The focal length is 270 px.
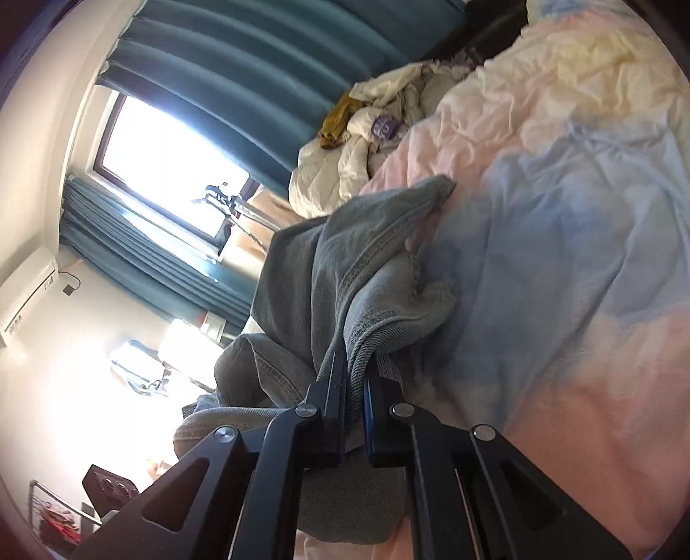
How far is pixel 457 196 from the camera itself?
289mm

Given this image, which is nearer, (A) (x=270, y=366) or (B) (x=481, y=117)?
(A) (x=270, y=366)

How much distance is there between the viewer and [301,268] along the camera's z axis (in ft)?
0.931

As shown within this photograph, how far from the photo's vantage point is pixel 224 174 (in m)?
1.434

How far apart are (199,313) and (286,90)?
5.266 ft

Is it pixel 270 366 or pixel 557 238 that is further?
pixel 270 366

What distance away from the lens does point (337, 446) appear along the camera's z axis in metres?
0.071

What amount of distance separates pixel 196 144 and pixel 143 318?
134.2 centimetres

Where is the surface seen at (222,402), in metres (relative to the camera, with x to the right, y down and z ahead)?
(-0.195, 0.173, 0.344)

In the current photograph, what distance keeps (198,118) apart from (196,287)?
1124 mm

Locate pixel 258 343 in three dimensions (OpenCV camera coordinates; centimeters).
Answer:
(-10.6, 6.3, 28.9)

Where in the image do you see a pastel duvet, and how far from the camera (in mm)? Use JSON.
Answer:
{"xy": [560, 215], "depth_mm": 169}

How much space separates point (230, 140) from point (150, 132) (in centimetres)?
71.5

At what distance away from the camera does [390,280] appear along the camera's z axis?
170 millimetres

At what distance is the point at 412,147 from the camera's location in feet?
1.369

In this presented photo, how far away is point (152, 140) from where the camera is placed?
3.865ft

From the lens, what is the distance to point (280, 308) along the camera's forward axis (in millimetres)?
301

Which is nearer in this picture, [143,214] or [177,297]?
[143,214]

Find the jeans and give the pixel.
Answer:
(345, 258)
